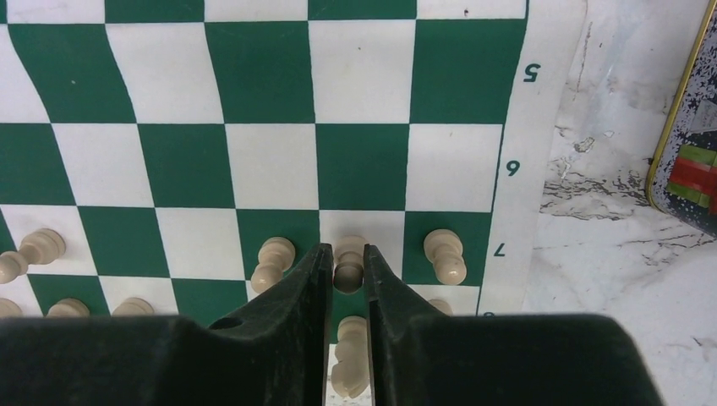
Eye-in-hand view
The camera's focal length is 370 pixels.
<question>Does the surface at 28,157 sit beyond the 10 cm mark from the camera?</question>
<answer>yes</answer>
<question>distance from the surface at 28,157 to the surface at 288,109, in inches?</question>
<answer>4.6 in</answer>
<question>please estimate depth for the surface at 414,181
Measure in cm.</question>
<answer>15.2 cm</answer>
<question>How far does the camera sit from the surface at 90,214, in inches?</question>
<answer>6.5 in</answer>
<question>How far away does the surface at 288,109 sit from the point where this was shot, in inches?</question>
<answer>5.6 in</answer>
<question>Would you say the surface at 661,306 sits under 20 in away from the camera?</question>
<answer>yes</answer>
